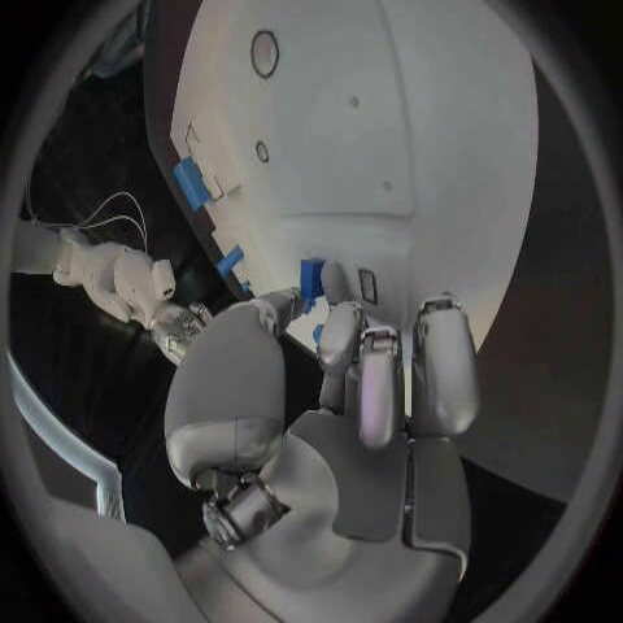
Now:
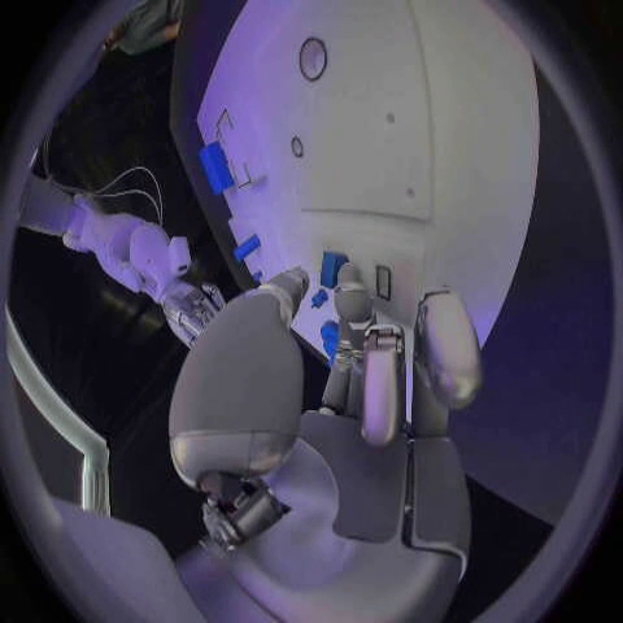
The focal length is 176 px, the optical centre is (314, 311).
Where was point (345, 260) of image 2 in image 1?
[326, 265]
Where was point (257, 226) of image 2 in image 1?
[238, 237]
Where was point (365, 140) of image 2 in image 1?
[331, 133]
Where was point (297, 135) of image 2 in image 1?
[261, 139]
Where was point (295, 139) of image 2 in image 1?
[259, 144]
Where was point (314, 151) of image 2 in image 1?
[280, 153]
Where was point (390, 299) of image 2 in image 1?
[376, 302]
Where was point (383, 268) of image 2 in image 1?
[365, 271]
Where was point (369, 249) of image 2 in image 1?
[349, 252]
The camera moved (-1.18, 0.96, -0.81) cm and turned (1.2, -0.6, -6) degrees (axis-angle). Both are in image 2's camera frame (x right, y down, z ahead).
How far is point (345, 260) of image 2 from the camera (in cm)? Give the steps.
In image 1: (326, 265)
Lens distortion: too large to triangulate
Depth ≈ 13.9 cm
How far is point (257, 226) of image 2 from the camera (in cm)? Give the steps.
In image 1: (238, 237)
Lens distortion: too large to triangulate
Depth ≈ 24.2 cm
